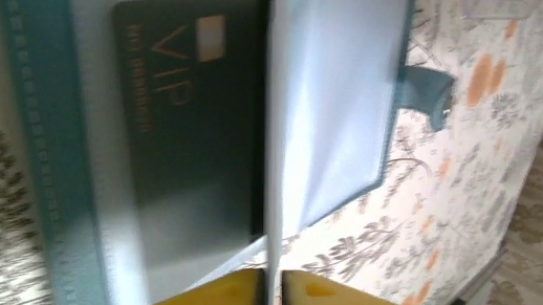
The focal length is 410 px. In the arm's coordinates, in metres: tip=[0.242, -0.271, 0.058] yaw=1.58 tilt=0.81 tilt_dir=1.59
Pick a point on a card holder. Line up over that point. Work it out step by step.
Card holder: pixel (31, 149)
Going straight down, the gripper lands at: (181, 223)
Error right in the image ~ -0.031 m
Error up in the image ~ 0.033 m
Image right, in the arm's axes = (cos(yaw), sin(yaw)) = (cos(1.58), sin(1.58)) = (-0.009, 1.000)
Image up, in the arm's axes = (-sin(yaw), cos(yaw)) = (-1.000, -0.009)
Move = error right * image right + error up * image up = -0.031 * (-0.009, 1.000) + 0.033 * (-1.000, -0.009) = (-0.033, -0.031) m
Goal = tip + move = (0.242, -0.271) + (-0.033, -0.031) = (0.209, -0.302) m
Length of the move = sqrt((-0.033)**2 + (-0.031)**2) = 0.045 m
Already lined up (within 0.02 m)? 0.045 >= 0.02, so no
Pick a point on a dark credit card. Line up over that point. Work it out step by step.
Dark credit card: pixel (189, 149)
Going straight down, the gripper lands at: (181, 223)
Error right in the image ~ 0.004 m
Error up in the image ~ 0.022 m
Image right, in the arm's axes = (cos(yaw), sin(yaw)) = (cos(1.58), sin(1.58)) = (-0.009, 1.000)
Image up, in the arm's axes = (-sin(yaw), cos(yaw)) = (-1.000, -0.009)
Move = error right * image right + error up * image up = 0.004 * (-0.009, 1.000) + 0.022 * (-1.000, -0.009) = (-0.022, 0.004) m
Goal = tip + move = (0.242, -0.271) + (-0.022, 0.004) = (0.220, -0.267) m
Length of the move = sqrt((-0.022)**2 + 0.004**2) = 0.022 m
Already lined up (within 0.02 m)? 0.022 >= 0.02, so no
